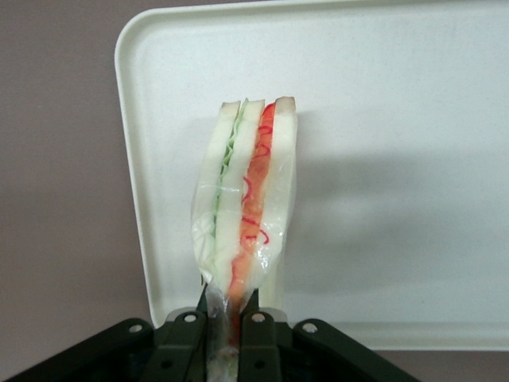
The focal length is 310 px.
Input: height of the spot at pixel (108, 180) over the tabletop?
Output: Its height is 0.0 inches.
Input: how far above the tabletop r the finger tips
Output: The drop is 3.6 inches.
